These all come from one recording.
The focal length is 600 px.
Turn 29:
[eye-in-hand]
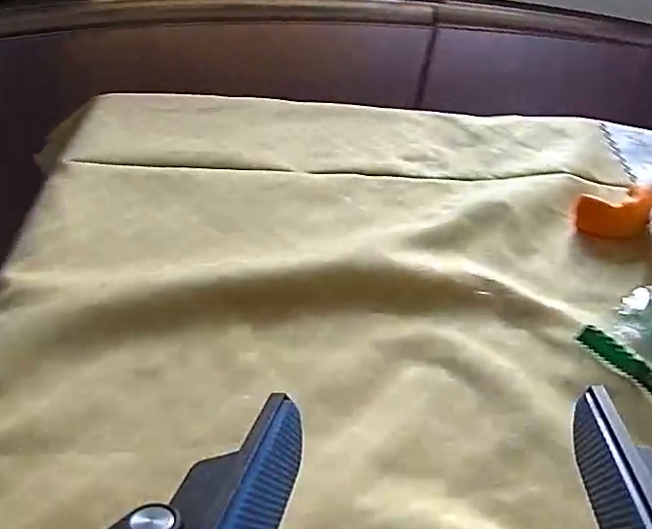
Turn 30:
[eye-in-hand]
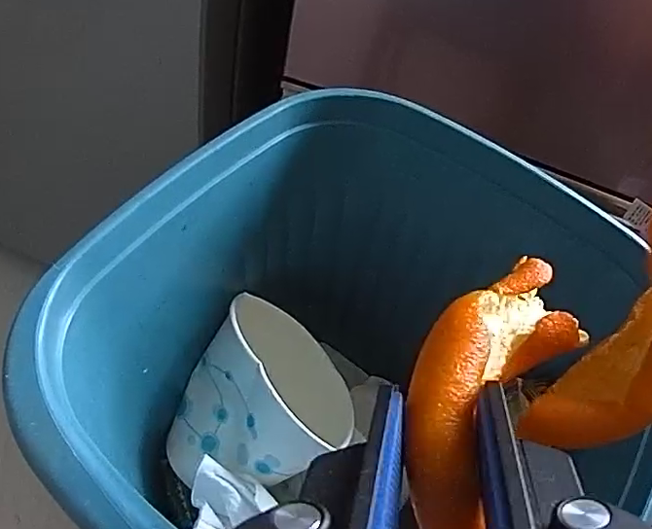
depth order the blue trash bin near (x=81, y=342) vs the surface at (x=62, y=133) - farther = The surface at (x=62, y=133).
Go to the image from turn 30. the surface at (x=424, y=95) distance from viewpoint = 566 mm.
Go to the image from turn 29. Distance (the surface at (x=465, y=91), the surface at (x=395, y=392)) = 500 mm.
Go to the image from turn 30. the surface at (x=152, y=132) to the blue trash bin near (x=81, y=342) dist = 447 mm.
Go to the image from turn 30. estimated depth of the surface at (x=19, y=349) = 150 mm.
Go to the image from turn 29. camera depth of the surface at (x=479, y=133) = 384 mm.
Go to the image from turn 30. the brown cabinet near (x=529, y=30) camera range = 476 mm.
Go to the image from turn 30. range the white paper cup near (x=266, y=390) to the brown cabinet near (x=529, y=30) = 403 mm.
